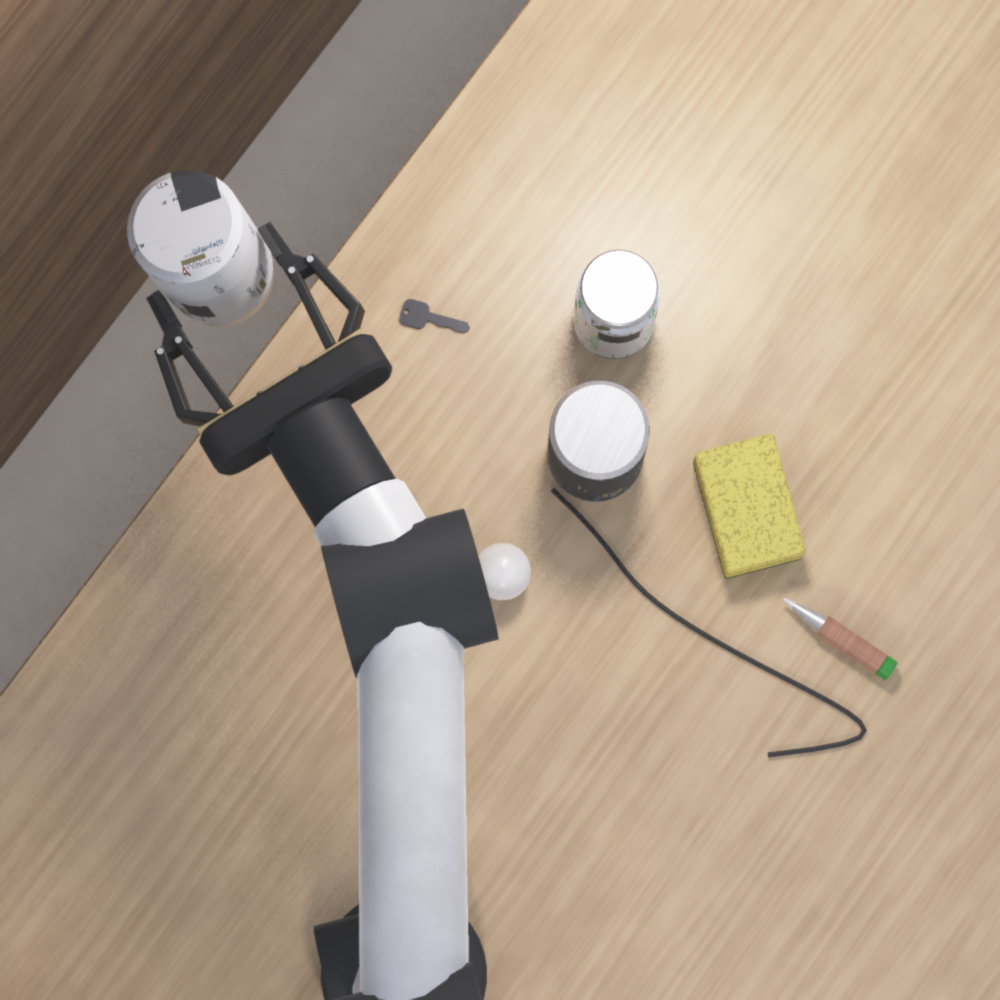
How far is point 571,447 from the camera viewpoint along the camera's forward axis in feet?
7.774

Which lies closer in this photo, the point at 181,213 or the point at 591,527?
the point at 181,213

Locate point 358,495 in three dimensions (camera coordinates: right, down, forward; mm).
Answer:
(-96, -3, 2200)

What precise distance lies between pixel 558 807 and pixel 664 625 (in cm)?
16.0

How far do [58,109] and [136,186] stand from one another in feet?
1.162

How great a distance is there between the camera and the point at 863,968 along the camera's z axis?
2.418m

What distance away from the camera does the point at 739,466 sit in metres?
2.445

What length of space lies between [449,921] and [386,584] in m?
0.229

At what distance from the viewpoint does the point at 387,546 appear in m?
2.185

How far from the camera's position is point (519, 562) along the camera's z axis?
2.428 m

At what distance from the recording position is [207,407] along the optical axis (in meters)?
3.137

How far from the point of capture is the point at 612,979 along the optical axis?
2.416 metres

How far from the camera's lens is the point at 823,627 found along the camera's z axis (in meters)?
2.442

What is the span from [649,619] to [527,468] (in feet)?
0.489

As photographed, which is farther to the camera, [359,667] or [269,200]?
[269,200]

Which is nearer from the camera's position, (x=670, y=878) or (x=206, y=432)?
(x=206, y=432)

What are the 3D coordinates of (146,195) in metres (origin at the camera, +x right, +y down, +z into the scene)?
(-0.244, -0.211, 2.231)

